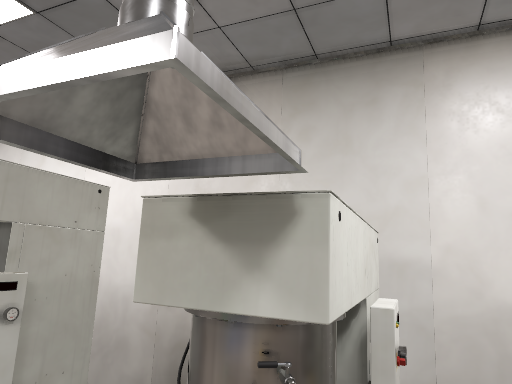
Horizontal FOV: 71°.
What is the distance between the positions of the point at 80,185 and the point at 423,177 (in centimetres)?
249.5

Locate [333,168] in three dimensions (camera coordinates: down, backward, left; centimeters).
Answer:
(-19.0, -291.7, -62.7)

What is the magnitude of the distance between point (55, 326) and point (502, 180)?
315.2cm

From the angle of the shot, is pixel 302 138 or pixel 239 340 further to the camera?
pixel 302 138

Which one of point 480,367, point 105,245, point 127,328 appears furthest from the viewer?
point 105,245

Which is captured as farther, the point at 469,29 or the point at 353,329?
the point at 469,29

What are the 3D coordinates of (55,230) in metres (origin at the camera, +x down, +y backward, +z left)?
(0.258, -2.413, 1.342)

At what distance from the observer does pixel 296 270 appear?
95.8 centimetres

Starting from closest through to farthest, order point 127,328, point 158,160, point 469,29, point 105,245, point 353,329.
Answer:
point 158,160, point 353,329, point 469,29, point 127,328, point 105,245

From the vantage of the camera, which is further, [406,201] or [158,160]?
[406,201]

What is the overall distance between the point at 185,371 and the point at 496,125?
3102 millimetres

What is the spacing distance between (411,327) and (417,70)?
75.22 inches

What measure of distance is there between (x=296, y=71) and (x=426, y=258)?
1.88 meters

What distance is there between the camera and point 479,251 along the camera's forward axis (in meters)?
2.42

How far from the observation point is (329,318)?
2.974ft

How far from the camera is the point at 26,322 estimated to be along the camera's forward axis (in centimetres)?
221.4

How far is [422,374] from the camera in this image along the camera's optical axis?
7.947 feet

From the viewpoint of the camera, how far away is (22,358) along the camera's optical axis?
2185 millimetres

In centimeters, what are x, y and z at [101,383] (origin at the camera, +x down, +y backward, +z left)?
(182.2, -343.2, 147.0)

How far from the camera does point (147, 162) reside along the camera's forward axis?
1.04 meters

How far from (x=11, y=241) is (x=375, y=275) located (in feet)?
7.01

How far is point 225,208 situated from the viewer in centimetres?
107.6

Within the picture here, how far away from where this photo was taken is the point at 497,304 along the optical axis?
2.33m
